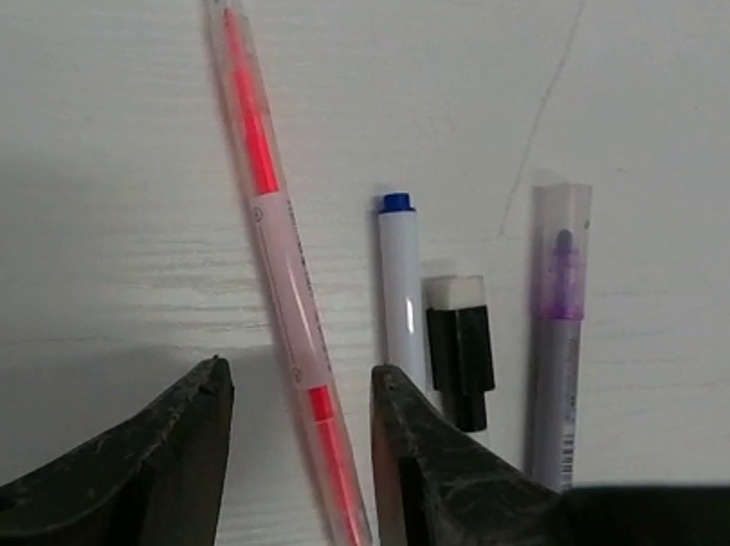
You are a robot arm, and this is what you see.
**Of point [69, 11] and point [411, 359], which one is farther from the camera?**
Point [411, 359]

**Could you work out the distance between point [274, 254] and point [328, 355] (millimeters)?**
30 millimetres

**Let me know the depth of point [348, 26]. Report lengths in millimeters.**
186 millimetres

**camera to point [328, 355] distance pls
Report lengths in millimeters.**
181 millimetres

**How much is the distance from point [348, 26] to point [69, 11] (millimeters)?**
69 millimetres

